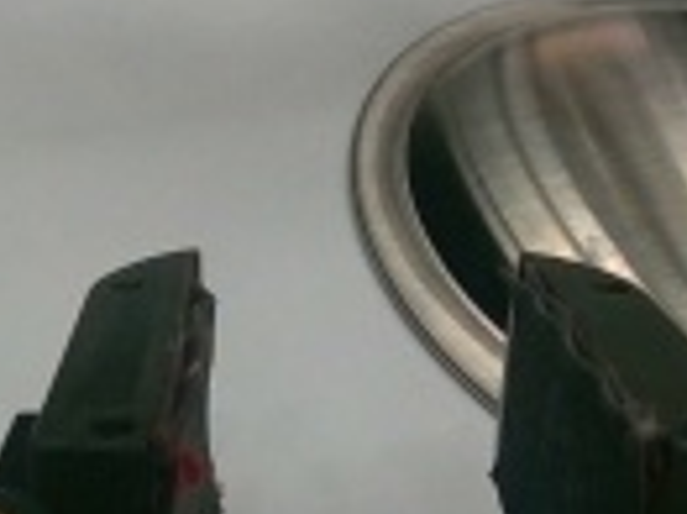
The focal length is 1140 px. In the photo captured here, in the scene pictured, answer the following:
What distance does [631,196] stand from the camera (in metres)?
0.20

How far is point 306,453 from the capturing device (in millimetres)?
155

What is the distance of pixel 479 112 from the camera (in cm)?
21.3

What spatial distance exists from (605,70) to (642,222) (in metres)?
0.04

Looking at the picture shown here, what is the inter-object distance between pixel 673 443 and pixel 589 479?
0.037 feet

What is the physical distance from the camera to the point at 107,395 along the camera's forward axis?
75mm

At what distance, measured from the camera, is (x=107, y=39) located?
0.729ft

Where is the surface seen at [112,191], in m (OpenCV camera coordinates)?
(-0.039, -0.011, 0.189)

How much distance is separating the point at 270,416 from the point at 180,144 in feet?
0.20

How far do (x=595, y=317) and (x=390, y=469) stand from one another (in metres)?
0.07

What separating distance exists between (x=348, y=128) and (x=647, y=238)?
0.185 feet

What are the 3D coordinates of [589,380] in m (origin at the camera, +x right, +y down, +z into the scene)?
(0.017, 0.009, 0.081)

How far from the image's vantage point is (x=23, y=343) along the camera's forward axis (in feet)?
0.53

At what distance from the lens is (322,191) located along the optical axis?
197 millimetres

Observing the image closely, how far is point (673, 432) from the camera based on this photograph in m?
0.07

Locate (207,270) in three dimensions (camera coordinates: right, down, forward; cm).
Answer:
(-2.2, 0.2, 18.0)

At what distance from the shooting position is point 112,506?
0.07 m
